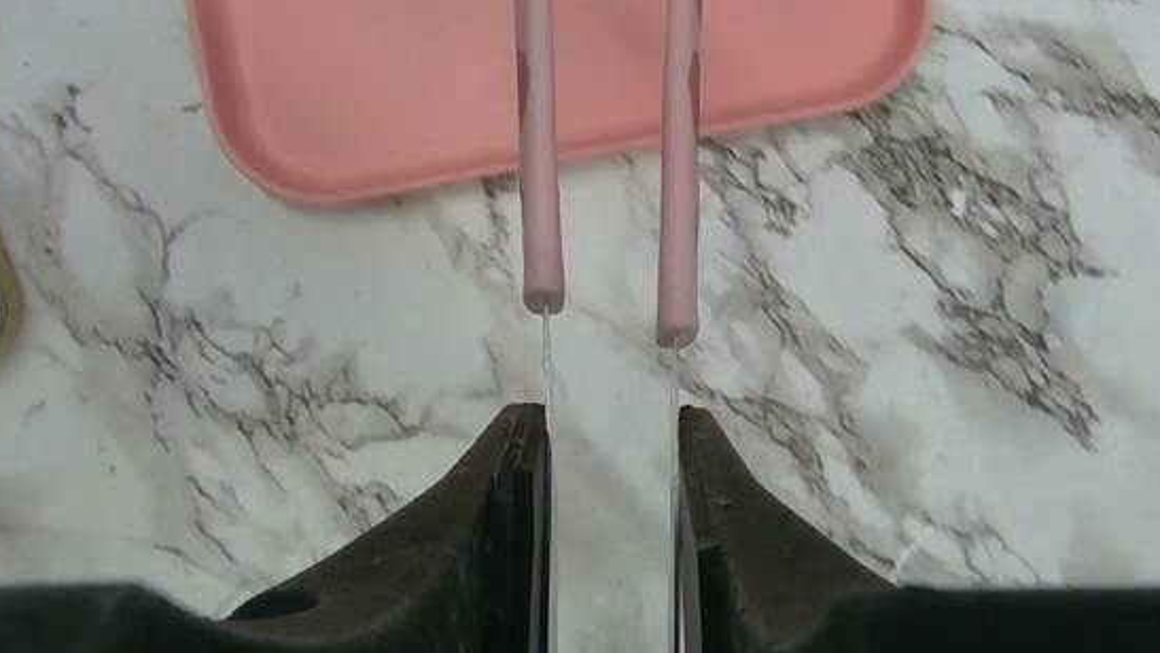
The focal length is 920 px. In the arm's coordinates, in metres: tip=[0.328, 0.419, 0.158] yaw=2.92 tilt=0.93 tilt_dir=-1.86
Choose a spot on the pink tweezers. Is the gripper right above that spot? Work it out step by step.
Pink tweezers: pixel (683, 58)
Going straight down, the gripper lands at: (598, 393)
Error right in the picture ≈ 0.010 m
Error up in the picture ≈ 0.057 m
Picture right, in the arm's axes = (cos(yaw), sin(yaw)) = (cos(2.92), sin(2.92)) = (-0.976, 0.220)
Picture up, in the arm's axes = (-sin(yaw), cos(yaw)) = (-0.220, -0.976)
Move = error right × picture right + error up × picture up = 0.010 × (-0.976, 0.220) + 0.057 × (-0.220, -0.976) = (-0.022, -0.053) m
Target = tip + move = (0.328, 0.419) + (-0.022, -0.053) = (0.306, 0.366) m
Length of the move = √((-0.022)² + (-0.053)²) = 0.057 m
Lined up (within 0.02 m)? 0.057 ≥ 0.02, so no
